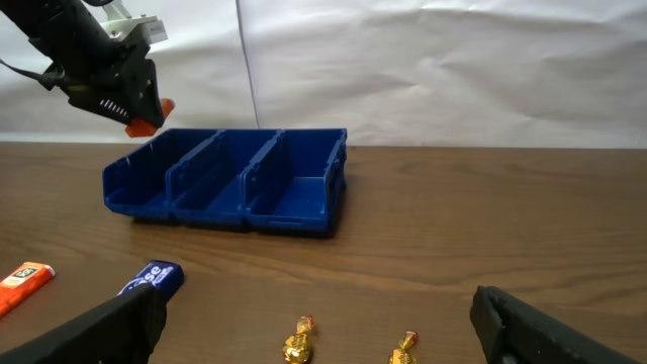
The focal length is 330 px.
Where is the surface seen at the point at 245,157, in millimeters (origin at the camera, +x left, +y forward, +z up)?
(120, 519, 44)

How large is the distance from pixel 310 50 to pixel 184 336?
0.442 meters

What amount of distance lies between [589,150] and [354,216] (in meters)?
0.414

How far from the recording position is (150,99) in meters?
0.379

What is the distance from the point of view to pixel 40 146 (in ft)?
2.484

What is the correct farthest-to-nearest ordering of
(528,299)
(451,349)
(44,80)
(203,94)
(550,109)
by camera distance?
(203,94), (550,109), (44,80), (528,299), (451,349)

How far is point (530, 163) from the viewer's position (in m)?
0.507

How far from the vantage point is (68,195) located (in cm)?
53.9

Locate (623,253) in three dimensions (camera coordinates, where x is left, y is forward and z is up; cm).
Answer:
(-30.3, 33.1, -6.8)

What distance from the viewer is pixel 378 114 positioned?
0.566 metres

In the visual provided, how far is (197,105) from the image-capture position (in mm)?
633

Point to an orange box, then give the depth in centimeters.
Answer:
(25, 281), 34.4 centimeters

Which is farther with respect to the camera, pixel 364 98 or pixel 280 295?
pixel 364 98

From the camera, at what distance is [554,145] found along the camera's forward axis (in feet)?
1.759

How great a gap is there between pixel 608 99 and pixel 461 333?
0.453m

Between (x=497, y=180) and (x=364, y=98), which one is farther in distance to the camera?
(x=364, y=98)

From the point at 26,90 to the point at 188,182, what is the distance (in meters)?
0.591

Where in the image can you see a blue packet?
(153,278)

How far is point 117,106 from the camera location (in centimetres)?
37.4
